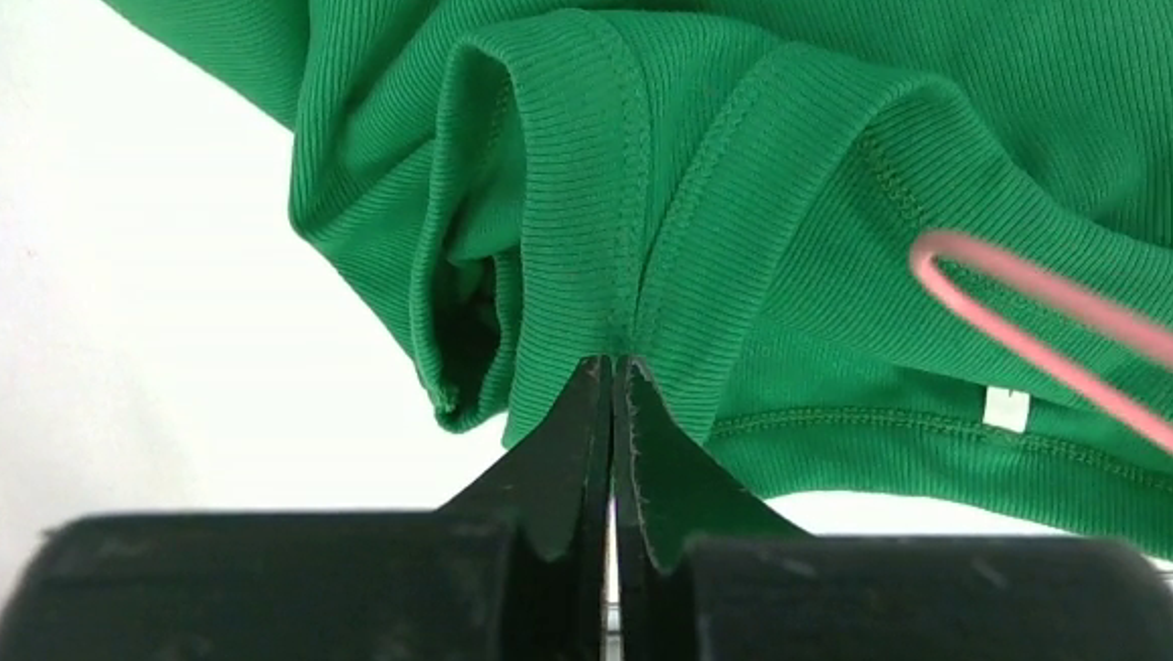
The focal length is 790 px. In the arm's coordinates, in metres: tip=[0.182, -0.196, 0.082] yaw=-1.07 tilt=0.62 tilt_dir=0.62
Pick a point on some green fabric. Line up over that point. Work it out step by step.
Green fabric: pixel (635, 71)
Where the gripper would land: (638, 281)
Gap right in the picture ≈ 0.003 m
Gap up in the picture ≈ 0.056 m
Picture right, in the arm's axes = (cos(yaw), sin(yaw)) = (cos(-1.07), sin(-1.07)) = (0.480, -0.877)
Picture up, in the arm's axes = (-sin(yaw), cos(yaw)) = (0.877, 0.480)
Move = gap right × picture right + gap up × picture up = 0.003 × (0.480, -0.877) + 0.056 × (0.877, 0.480) = (0.051, 0.024) m
Target = tip + move = (0.182, -0.196) + (0.051, 0.024) = (0.233, -0.172) m
Distance to move = √(0.051² + 0.024²) = 0.056 m
Already lined up (within 0.02 m)? 0.056 ≥ 0.02, so no
